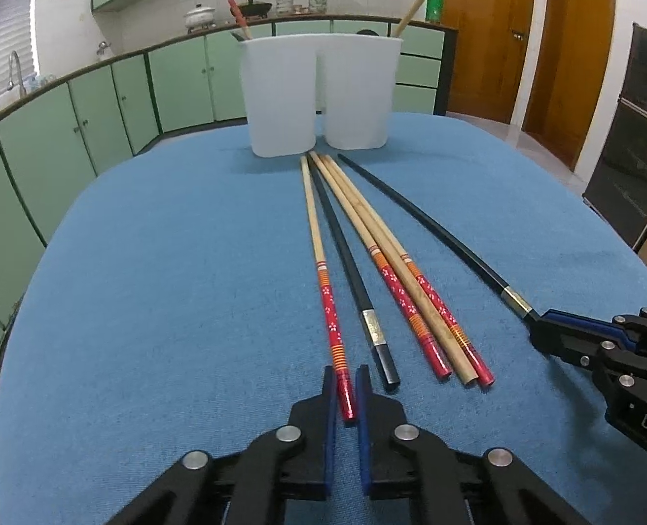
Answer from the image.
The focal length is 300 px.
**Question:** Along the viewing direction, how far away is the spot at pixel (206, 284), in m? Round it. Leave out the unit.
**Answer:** 0.16

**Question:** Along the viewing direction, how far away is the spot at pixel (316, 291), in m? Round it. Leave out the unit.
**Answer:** 0.16

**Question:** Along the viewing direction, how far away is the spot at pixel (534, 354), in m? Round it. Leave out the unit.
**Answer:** 0.12

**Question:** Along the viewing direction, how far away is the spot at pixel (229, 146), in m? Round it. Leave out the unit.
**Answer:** 0.31

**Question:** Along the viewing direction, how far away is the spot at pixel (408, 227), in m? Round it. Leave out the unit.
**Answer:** 0.20

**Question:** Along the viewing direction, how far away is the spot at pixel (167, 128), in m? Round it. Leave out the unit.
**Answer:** 1.93

